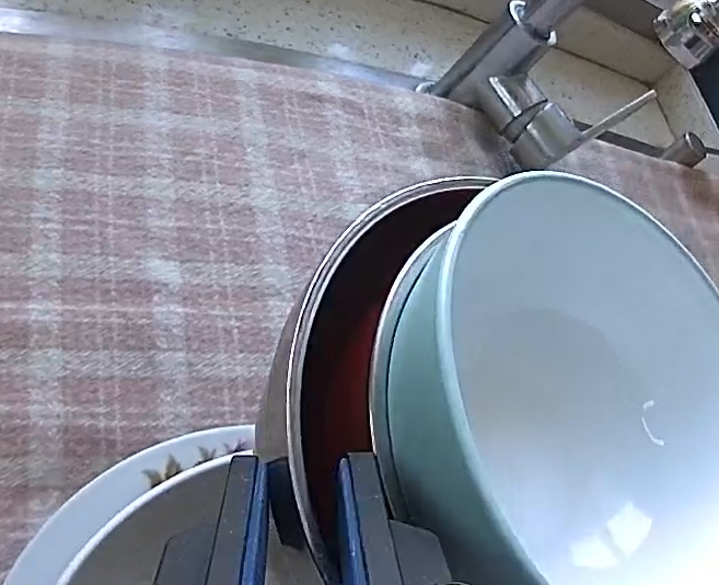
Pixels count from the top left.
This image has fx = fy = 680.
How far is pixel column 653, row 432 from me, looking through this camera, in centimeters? 15.6 centimeters
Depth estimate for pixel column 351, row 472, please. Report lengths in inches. 4.4 inches
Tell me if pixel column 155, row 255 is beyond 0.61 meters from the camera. nope
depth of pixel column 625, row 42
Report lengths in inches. 23.4 inches
